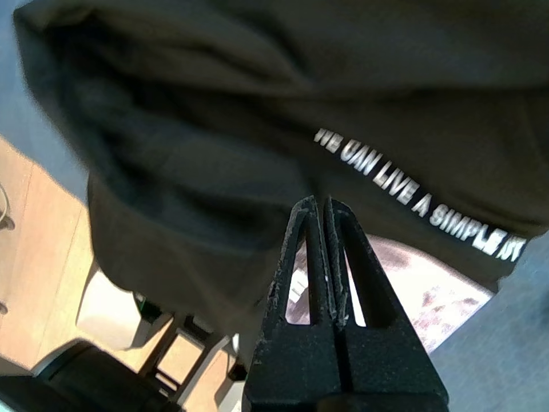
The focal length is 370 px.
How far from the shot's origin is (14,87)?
23.7cm

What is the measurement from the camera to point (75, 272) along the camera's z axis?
4.293ft

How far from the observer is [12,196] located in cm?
129.5

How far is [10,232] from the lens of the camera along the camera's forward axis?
1371mm

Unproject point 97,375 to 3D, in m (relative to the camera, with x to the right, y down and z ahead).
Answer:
(-0.214, 0.205, 0.453)

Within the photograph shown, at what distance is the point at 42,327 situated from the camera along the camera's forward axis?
4.944ft

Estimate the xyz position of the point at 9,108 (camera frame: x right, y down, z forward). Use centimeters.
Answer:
(-17.6, -6.5, 25.2)

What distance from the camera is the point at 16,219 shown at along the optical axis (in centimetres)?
133.0

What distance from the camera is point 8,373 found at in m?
0.383

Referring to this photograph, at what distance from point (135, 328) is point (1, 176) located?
2.700 ft

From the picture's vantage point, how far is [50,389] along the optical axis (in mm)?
395

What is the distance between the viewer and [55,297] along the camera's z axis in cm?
140.5

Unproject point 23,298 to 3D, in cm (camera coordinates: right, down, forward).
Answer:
(-99.0, 36.7, 148.6)
